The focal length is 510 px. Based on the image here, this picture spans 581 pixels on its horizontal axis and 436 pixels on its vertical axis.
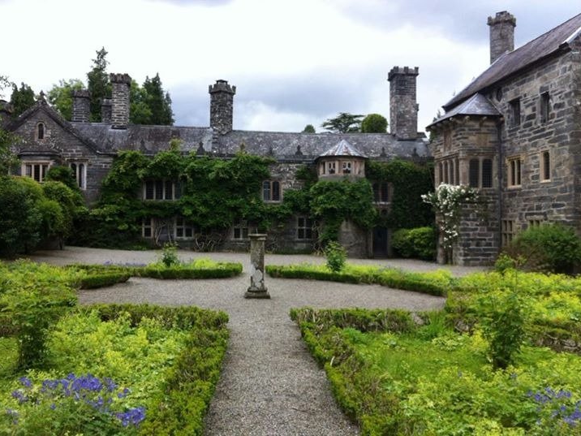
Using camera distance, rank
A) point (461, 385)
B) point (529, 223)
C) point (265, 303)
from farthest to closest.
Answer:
1. point (529, 223)
2. point (265, 303)
3. point (461, 385)

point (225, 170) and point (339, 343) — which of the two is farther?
point (225, 170)

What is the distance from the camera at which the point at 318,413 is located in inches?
218

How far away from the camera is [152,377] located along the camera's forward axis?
6.21 metres

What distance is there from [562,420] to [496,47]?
2878 cm

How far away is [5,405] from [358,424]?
334 cm

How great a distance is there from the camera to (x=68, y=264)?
1742 cm

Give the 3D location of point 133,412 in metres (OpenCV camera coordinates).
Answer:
(-1.39, 1.72, 4.48)

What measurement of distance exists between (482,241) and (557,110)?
660 centimetres

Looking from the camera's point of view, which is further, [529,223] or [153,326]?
[529,223]

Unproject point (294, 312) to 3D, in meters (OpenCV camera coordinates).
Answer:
(0.07, 1.80, 9.55)

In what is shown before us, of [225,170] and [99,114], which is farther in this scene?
[99,114]

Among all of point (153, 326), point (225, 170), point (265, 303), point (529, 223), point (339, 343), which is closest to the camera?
point (339, 343)

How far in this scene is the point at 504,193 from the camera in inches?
911

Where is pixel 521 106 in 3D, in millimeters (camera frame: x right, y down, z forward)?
(10030, -4830, 21953)

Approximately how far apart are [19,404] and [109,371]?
154 cm

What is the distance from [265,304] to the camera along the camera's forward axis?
1203 cm

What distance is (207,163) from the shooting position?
2905cm

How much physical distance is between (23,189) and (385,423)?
1884 centimetres

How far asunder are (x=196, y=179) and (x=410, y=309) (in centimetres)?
1986

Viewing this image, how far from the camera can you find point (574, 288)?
41.3ft

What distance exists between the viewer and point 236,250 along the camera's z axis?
96.1 ft

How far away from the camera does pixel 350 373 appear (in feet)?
19.7
